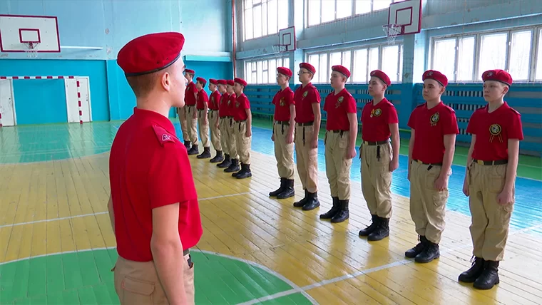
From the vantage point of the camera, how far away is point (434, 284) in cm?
325

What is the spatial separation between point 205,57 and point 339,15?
8282 millimetres

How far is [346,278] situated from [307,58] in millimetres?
13468

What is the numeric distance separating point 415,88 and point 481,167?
844 centimetres

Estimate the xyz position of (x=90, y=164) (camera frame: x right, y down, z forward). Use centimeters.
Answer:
(-384, 25, 838)

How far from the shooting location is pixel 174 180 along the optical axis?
1.21 meters

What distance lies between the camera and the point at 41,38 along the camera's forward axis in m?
15.3

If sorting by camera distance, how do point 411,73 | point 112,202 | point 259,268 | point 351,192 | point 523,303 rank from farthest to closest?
point 411,73, point 351,192, point 259,268, point 523,303, point 112,202

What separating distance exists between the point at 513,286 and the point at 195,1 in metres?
19.3

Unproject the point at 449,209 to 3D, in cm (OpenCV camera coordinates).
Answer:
(233, 75, 515)

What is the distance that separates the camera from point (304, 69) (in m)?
5.21

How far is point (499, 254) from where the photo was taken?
10.4 ft

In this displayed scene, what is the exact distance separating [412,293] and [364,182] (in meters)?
1.41

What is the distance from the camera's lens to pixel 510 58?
29.7 feet

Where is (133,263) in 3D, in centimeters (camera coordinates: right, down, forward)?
(-47, 38, 134)

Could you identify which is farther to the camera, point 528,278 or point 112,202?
point 528,278

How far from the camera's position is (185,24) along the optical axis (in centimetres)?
1936

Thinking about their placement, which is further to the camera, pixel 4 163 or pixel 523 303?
pixel 4 163

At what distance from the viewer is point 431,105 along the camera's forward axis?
352cm

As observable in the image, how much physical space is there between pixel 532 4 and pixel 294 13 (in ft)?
29.6

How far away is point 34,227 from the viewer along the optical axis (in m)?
4.78

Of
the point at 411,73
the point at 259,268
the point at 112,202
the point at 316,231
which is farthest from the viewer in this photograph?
the point at 411,73
